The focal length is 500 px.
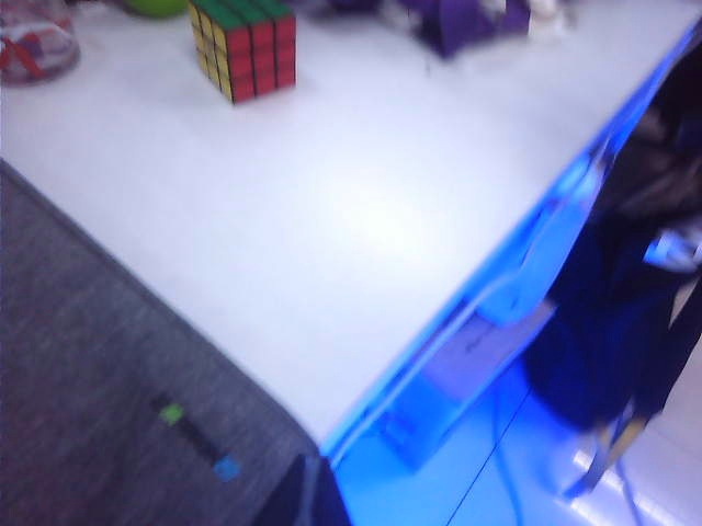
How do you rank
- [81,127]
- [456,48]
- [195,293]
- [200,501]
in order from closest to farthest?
1. [200,501]
2. [195,293]
3. [81,127]
4. [456,48]

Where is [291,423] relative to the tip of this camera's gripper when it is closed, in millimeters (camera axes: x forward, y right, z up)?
(122, -21, -31)

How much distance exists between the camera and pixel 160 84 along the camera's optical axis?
0.39 m

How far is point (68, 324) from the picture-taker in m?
0.23

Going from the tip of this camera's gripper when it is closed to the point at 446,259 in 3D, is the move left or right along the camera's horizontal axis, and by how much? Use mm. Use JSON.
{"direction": "right", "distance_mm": 64}

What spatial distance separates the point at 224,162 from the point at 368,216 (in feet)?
0.35

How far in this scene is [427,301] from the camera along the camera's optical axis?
29.1 centimetres

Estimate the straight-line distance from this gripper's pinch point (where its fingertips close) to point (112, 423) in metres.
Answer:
0.15

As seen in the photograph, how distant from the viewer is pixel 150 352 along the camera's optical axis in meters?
0.23

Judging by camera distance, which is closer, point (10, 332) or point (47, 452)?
point (47, 452)

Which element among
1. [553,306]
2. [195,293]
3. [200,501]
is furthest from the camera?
[553,306]

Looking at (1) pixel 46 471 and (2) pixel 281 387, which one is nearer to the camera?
(1) pixel 46 471

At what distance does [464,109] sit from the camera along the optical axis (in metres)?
0.41

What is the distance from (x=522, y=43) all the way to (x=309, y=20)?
0.20 meters

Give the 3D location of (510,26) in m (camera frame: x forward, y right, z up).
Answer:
(0.451, 0.135, 0.214)

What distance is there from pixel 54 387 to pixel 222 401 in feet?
0.24

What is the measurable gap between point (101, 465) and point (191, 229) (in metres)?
0.15

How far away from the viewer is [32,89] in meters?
0.37

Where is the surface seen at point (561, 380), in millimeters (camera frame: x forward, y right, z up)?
(898, 361, -210)

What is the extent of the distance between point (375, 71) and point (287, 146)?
0.404 feet

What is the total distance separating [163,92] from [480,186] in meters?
0.25

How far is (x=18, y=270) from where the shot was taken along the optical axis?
25.1cm

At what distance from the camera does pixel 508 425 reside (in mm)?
958

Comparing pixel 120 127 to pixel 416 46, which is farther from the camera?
pixel 416 46

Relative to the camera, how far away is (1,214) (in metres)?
0.27

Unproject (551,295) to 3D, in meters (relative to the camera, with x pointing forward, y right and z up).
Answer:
(0.825, 0.315, -0.051)

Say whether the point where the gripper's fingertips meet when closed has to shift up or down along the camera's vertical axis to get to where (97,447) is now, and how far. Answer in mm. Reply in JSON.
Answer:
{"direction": "down", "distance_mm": 36}
